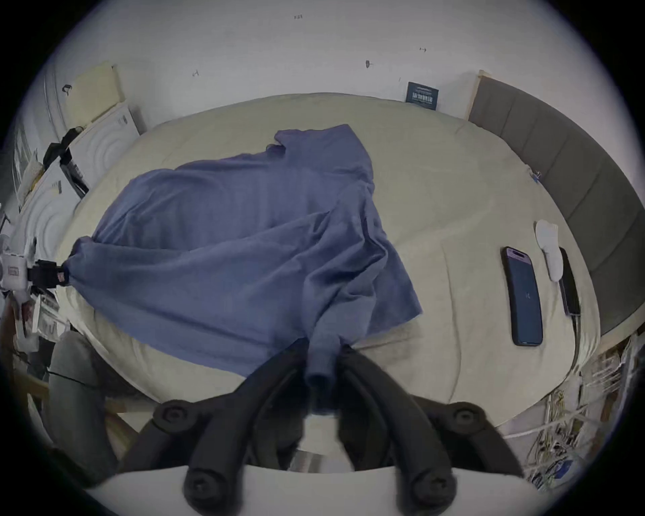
depth of the point at <216, 140> - 391 mm.
closer: the point at <230, 179> or the point at <454, 302> - The point at <454, 302>.
distant one of the point at <428, 205>, the point at <460, 297> - The point at <428, 205>.
d(the point at <454, 302>, the point at <460, 297>) - 13 mm.
